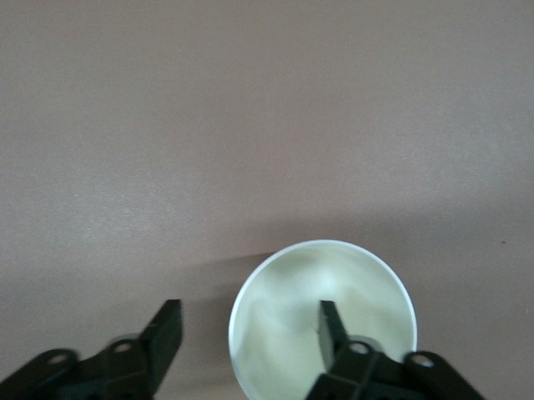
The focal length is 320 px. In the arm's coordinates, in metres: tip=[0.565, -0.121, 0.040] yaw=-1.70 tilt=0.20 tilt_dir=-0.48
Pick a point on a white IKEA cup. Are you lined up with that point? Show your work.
White IKEA cup: at (273, 339)
Where the gripper would land: (249, 325)
Error right in the image ~ 0.013 m
Error up in the image ~ -0.016 m
Image right, in the arm's axes = (cos(yaw), sin(yaw)) = (cos(-1.70), sin(-1.70)) = (-0.129, -0.992)
Image up, in the arm's axes = (-sin(yaw), cos(yaw)) = (0.992, -0.129)
Move = error right * image right + error up * image up = 0.013 * (-0.129, -0.992) + (-0.016) * (0.992, -0.129) = (-0.018, -0.011) m
Goal = tip + move = (0.565, -0.121) + (-0.018, -0.011) = (0.547, -0.132) m
Distance to move = sqrt((-0.018)**2 + (-0.011)**2) = 0.021 m
Lined up (within 0.02 m)? 0.021 >= 0.02, so no
